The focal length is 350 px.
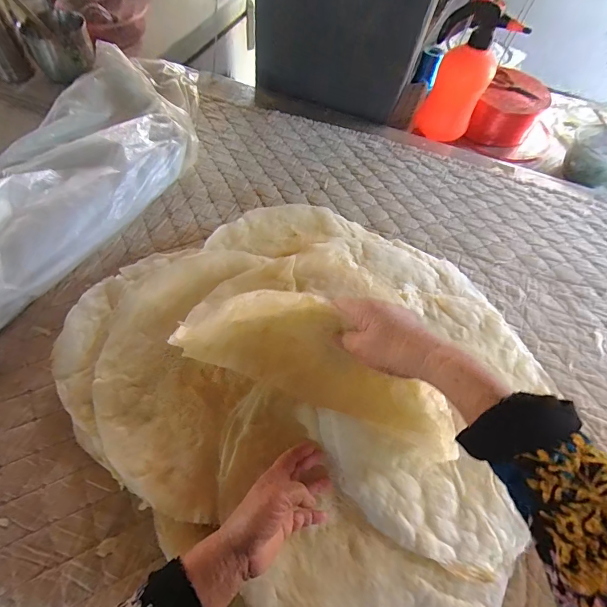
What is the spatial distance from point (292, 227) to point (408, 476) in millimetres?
426

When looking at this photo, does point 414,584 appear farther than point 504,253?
No

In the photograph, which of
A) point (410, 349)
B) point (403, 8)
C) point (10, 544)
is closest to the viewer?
point (410, 349)

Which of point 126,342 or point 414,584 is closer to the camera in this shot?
point 414,584

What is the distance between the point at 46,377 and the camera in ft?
1.55

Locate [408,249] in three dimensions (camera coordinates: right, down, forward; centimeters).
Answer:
(18.6, -9.7, 64.5)

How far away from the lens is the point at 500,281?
677 millimetres

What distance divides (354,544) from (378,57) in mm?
1027

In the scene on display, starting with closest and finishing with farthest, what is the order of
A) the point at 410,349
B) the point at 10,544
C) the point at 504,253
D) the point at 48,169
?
the point at 410,349 < the point at 10,544 < the point at 48,169 < the point at 504,253

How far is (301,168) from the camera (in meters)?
0.76

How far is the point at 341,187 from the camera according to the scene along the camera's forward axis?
0.75m

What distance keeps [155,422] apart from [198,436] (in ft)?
0.20

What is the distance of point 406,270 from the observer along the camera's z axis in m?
0.61

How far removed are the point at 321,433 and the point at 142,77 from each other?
808 millimetres

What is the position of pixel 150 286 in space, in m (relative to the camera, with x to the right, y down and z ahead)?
(-0.232, -0.026, 0.511)

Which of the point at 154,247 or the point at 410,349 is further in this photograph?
the point at 154,247

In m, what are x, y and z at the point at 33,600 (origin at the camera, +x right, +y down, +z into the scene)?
(-0.291, 0.320, 0.350)

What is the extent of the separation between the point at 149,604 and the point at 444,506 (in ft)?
1.16

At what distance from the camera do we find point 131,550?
389 millimetres

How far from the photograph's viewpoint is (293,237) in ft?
2.03

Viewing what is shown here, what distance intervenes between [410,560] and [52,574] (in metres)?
0.41

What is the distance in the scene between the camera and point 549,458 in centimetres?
23.3

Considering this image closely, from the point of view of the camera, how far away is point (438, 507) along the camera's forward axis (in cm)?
45.6
